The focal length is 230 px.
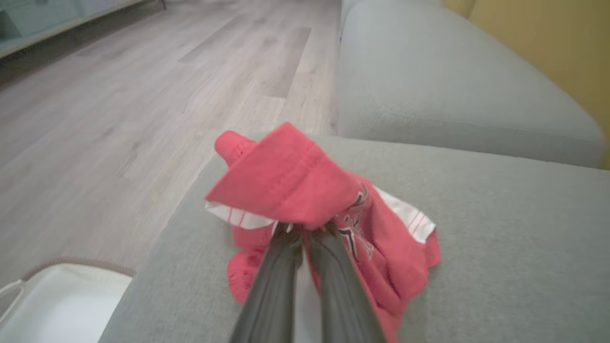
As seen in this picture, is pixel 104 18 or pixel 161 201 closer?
pixel 161 201

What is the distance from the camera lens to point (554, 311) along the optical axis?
18.0cm

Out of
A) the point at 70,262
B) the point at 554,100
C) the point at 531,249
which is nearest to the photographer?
the point at 531,249

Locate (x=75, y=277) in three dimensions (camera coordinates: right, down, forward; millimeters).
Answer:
(-448, 187, 430)

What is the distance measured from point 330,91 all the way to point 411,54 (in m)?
0.626

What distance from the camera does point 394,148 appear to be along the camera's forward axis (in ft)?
1.110

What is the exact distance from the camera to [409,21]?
837 millimetres

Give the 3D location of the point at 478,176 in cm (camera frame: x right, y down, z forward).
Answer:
(22.2, -0.6, 29.3)

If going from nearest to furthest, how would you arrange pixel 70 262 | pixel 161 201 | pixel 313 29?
pixel 70 262 → pixel 161 201 → pixel 313 29

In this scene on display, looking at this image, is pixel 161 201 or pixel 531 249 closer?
pixel 531 249

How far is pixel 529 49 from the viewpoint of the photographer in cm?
74.5

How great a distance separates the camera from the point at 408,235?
0.154 metres

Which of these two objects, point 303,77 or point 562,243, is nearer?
point 562,243

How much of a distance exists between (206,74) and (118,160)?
719mm

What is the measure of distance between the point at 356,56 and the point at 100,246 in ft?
2.954

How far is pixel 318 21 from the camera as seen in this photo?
6.909 ft

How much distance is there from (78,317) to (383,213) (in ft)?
1.921

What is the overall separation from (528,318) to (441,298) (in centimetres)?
7.0

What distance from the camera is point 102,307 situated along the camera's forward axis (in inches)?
16.57

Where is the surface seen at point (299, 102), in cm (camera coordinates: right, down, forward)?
(-2.8, -37.8, 111.1)

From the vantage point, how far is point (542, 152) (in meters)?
0.458

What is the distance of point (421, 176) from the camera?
0.292 metres

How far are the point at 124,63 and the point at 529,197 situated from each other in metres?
1.860
